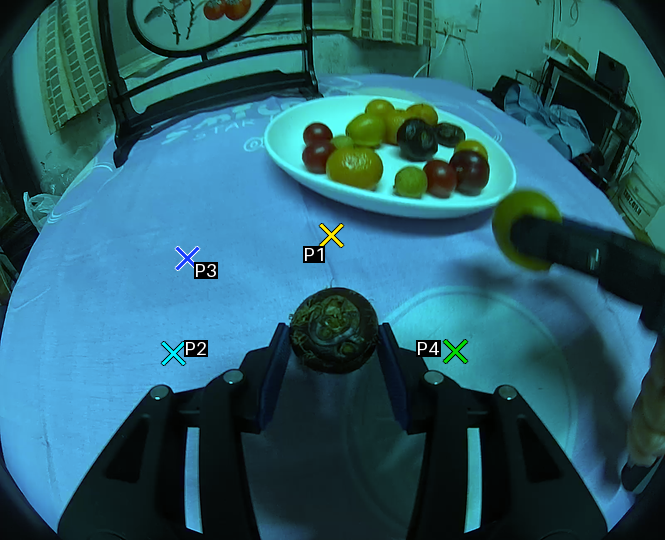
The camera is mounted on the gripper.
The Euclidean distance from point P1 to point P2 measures 12.6 centimeters.
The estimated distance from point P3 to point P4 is 18.1 centimeters.
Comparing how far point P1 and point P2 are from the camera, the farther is point P1.
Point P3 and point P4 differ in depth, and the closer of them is point P4.
